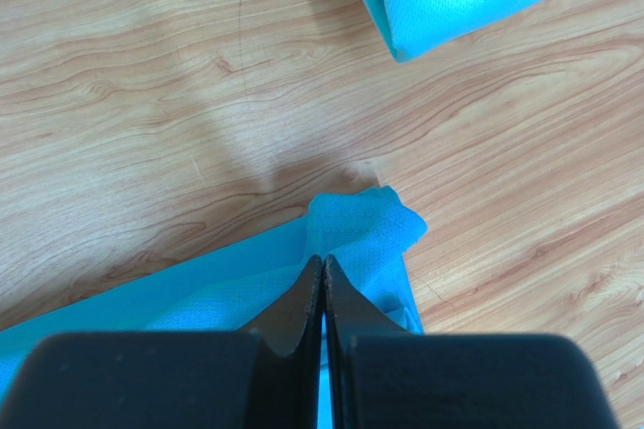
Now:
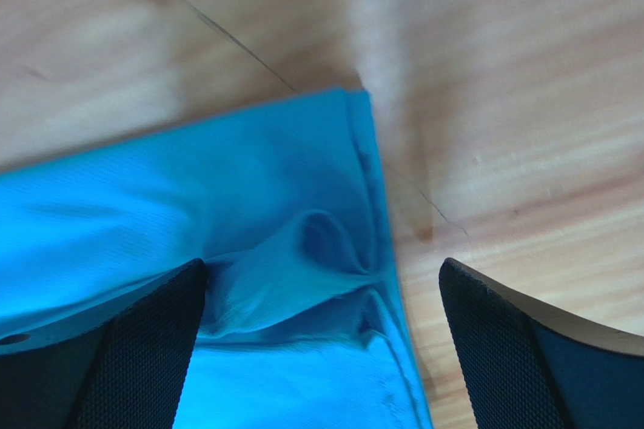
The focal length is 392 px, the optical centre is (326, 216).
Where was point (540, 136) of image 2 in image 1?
[481, 248]
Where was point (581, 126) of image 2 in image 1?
[499, 241]
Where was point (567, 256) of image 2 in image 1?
[505, 311]
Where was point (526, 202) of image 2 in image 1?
[480, 283]
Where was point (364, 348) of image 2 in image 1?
hidden
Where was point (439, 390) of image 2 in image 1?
hidden
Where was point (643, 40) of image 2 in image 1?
[517, 201]
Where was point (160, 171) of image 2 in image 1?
hidden
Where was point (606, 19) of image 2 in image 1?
[500, 194]
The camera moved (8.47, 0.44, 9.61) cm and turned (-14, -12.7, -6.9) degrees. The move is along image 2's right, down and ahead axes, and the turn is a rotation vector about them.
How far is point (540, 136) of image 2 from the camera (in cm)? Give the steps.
Match in image 1: (481, 248)
Lens distortion: small
Corrected for the turn = (481, 248) rotated by (14, 12.7, 6.9) degrees = (594, 176)
Disparity in x = 594 - 540 = 54 px
Pixels from centre = 594 - 326 = 268 px
Depth = (focal length * move right - pixels from centre * move ahead) / disparity = (392 * 8.47 - 268 * 9.61) / 54 = (3320.24 - 2575.48) / 54 = 744.76 / 54 = 13.8 cm
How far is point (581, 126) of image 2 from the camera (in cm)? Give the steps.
Match in image 1: (499, 241)
Lens distortion: small
Corrected for the turn = (499, 241) rotated by (14, 12.7, 6.9) degrees = (619, 171)
Disparity in y = 171 - 126 = 45 px
Pixels from centre = 171 - 216 = -45 px
Depth = (focal length * move down - pixels from centre * move ahead) / disparity = (392 * 0.44 - (-45) * 9.61) / 45 = (172.48 - (-432.45)) / 45 = 604.93 / 45 = 13.4 cm
